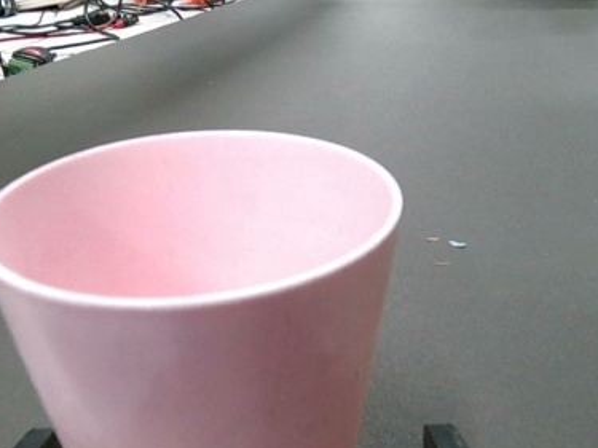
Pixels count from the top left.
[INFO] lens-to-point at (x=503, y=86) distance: 522 mm.
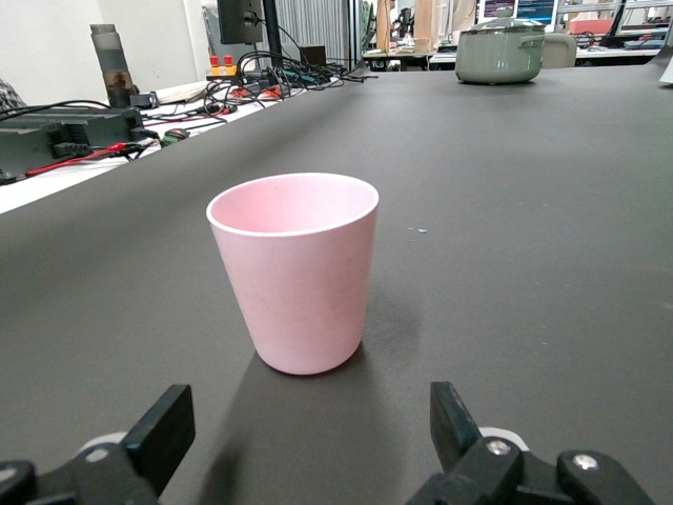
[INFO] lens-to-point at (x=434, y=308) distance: 243 mm.
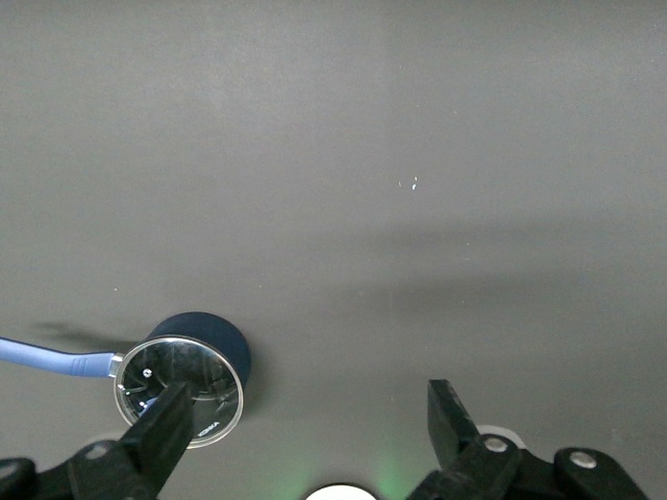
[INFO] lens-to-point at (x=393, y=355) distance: 614 mm.
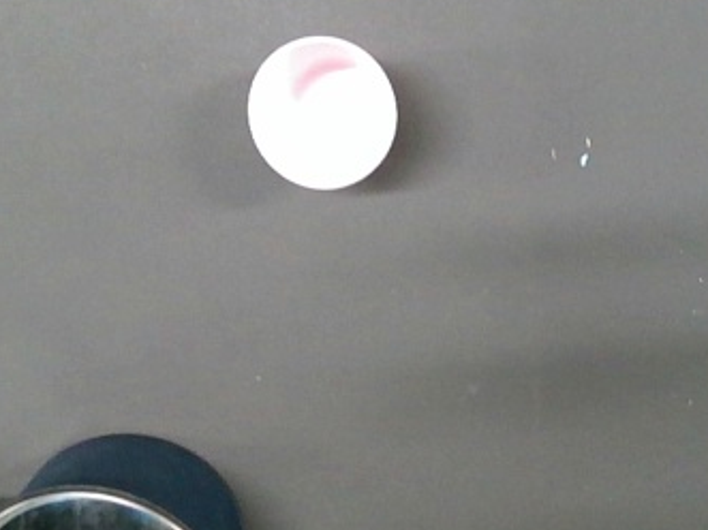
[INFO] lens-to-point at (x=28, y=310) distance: 560 mm.
